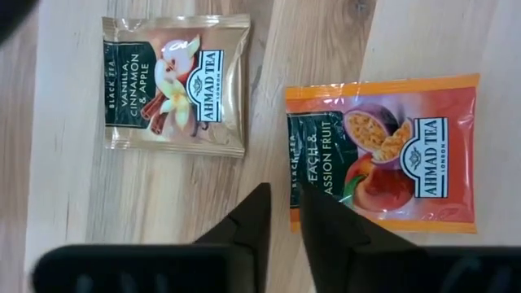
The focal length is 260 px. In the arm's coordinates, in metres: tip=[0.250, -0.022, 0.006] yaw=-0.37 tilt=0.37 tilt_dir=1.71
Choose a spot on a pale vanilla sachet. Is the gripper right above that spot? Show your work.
Pale vanilla sachet: at (176, 85)
Going straight down, the gripper lands at: (289, 188)
Error right in the picture ≈ -0.053 m
Error up in the picture ≈ 0.049 m
Picture right, in the arm's axes = (cos(yaw), sin(yaw)) = (cos(-0.37), sin(-0.37)) = (0.932, -0.362)
Picture up, in the arm's axes = (-sin(yaw), cos(yaw)) = (0.362, 0.932)
Move = error right × picture right + error up × picture up = -0.053 × (0.932, -0.362) + 0.049 × (0.362, 0.932) = (-0.032, 0.065) m
Target = tip + move = (0.250, -0.022) + (-0.032, 0.065) = (0.218, 0.043) m
Distance to move = √((-0.032)² + 0.065²) = 0.072 m
Lined up (within 0.02 m)? 0.072 ≥ 0.02, so no
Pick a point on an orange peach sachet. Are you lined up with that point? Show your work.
Orange peach sachet: at (380, 152)
Going straight down, the gripper lands at: (289, 188)
Error right in the picture ≈ 0.038 m
Error up in the picture ≈ 0.018 m
Picture right, in the arm's axes = (cos(yaw), sin(yaw)) = (cos(-0.37), sin(-0.37)) = (0.932, -0.362)
Picture up, in the arm's axes = (-sin(yaw), cos(yaw)) = (0.362, 0.932)
Move = error right × picture right + error up × picture up = 0.038 × (0.932, -0.362) + 0.018 × (0.362, 0.932) = (0.042, 0.003) m
Target = tip + move = (0.250, -0.022) + (0.042, 0.003) = (0.292, -0.019) m
Distance to move = √(0.042² + 0.003²) = 0.042 m
Lined up (within 0.02 m)? 0.042 ≥ 0.02, so no
